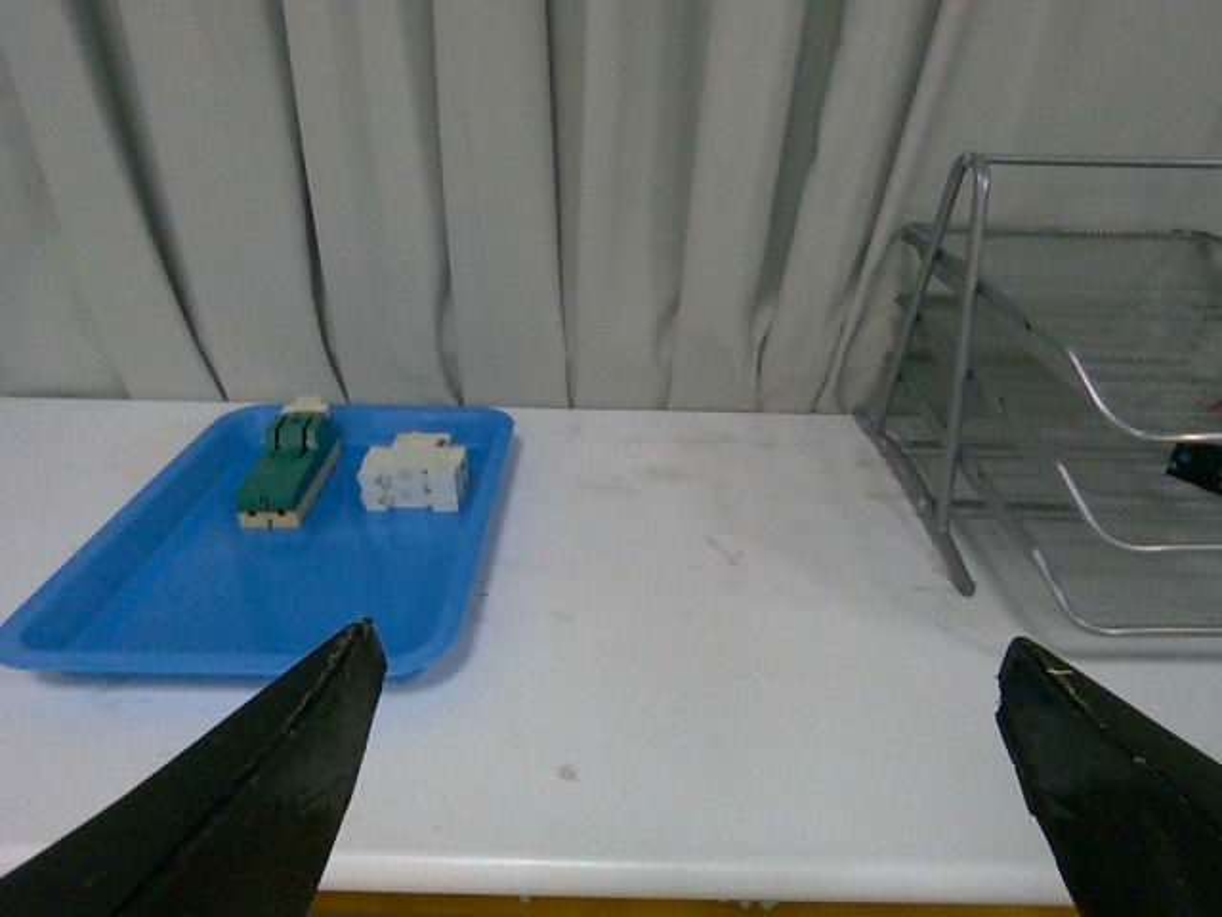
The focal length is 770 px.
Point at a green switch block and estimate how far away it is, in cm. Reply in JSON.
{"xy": [289, 469], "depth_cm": 60.3}
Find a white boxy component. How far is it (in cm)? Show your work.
Position in the image: (415, 476)
Edges: (359, 471), (466, 471)
Size in pixels = 466 - 359 = 107 px
Actual size: about 8.2 cm
Depth = focal length * actual size / size in pixels = 770 * 8.2 / 107 = 59.0 cm
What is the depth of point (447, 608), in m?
0.462
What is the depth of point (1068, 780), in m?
0.085
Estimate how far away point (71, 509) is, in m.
0.595
